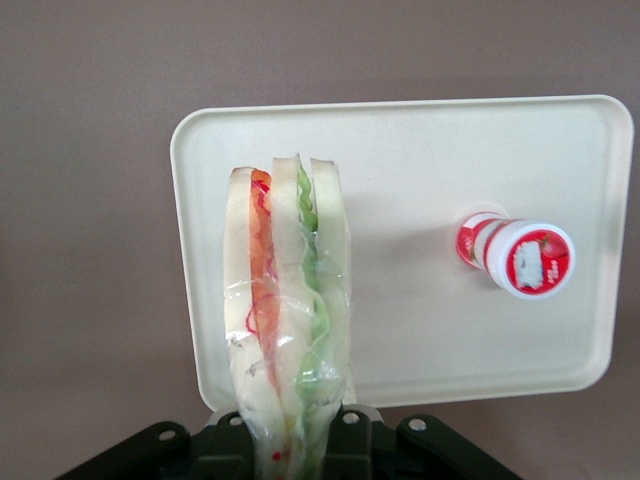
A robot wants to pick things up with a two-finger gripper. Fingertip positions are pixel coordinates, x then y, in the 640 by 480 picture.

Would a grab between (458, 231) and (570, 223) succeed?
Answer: Yes

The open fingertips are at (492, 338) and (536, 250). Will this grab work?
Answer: No

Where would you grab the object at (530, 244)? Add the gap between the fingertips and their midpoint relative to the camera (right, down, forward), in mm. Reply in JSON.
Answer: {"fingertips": [[492, 299], [534, 205]], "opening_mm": 76, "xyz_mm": [143, 6, 292]}

